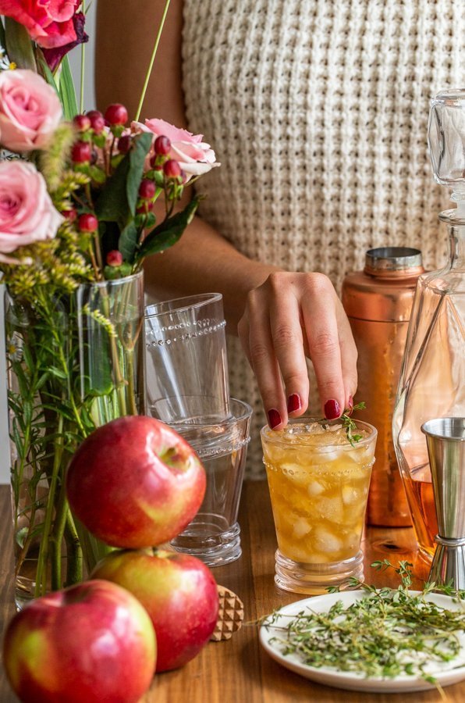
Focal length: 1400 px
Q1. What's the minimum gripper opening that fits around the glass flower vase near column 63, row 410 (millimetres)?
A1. The width across the glass flower vase near column 63, row 410 works out to 80 mm.

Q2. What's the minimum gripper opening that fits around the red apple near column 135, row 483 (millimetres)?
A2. The width across the red apple near column 135, row 483 works out to 79 mm.

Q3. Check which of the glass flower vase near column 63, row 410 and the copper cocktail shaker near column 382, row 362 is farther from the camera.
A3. From the camera's viewpoint, the farther of the glass flower vase near column 63, row 410 and the copper cocktail shaker near column 382, row 362 is the copper cocktail shaker.

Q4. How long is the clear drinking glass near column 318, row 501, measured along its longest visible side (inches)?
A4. At full length, the clear drinking glass near column 318, row 501 measures close to 4 in.

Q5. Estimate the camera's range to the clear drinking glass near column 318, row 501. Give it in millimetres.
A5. In this image, the depth of the clear drinking glass near column 318, row 501 is roughly 928 mm.

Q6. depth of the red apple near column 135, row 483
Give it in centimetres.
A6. From the lens, the red apple near column 135, row 483 is about 79 cm away.

